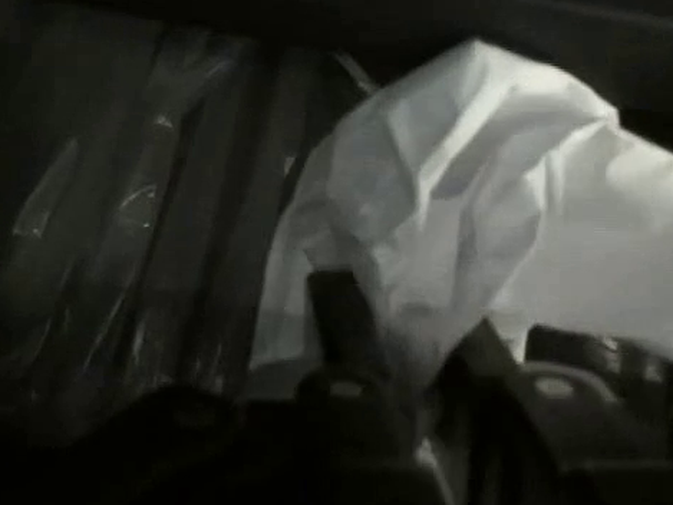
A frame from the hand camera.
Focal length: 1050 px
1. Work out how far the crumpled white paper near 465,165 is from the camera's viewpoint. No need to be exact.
152 millimetres
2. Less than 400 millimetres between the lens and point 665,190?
Yep
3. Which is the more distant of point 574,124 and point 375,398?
Point 574,124
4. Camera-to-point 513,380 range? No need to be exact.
135 millimetres
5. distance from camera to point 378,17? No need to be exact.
146 millimetres
